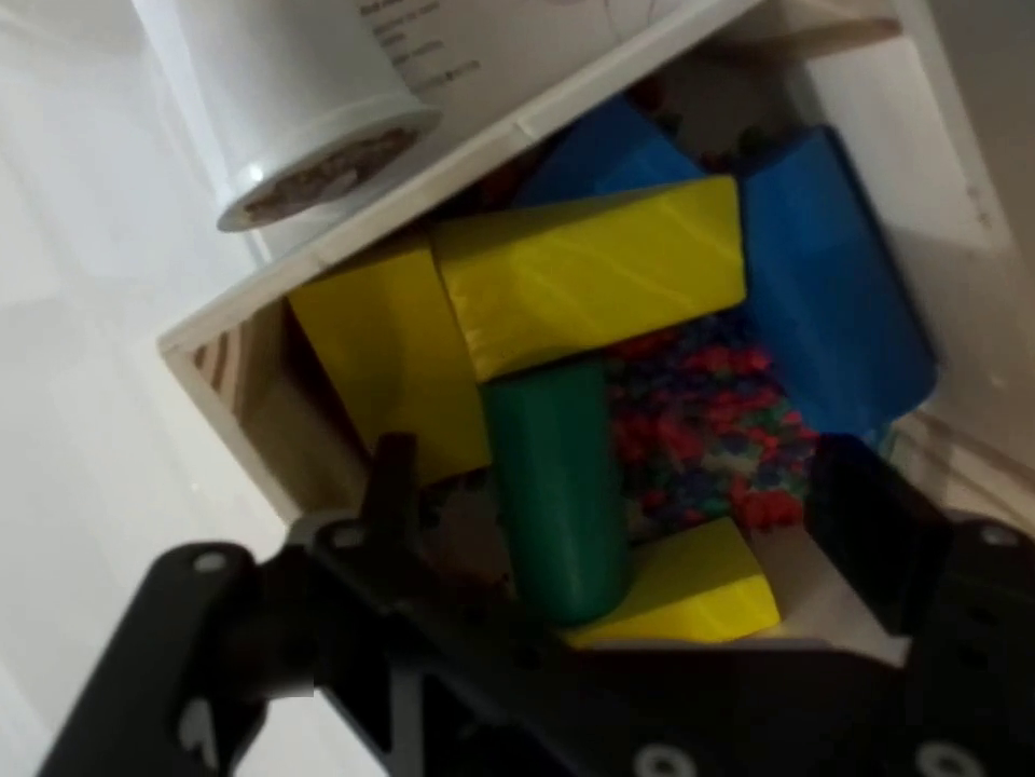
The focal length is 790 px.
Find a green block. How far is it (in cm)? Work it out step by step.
Position in the image: (560, 490)
Endpoints: (498, 506), (620, 486)
Apparent span = √((620 − 498)² + (506 − 486)²) = 124 px
Real span ≈ 2.8 cm
Distance = focal length × real span ÷ apparent span = 790 × 2.8 ÷ 124 = 17.8 cm
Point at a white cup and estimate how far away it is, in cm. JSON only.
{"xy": [295, 108], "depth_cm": 14.0}
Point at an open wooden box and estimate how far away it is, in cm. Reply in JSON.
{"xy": [231, 314], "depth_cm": 13.4}
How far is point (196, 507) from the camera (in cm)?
21.1
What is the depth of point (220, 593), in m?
0.104
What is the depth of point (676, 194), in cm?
15.3
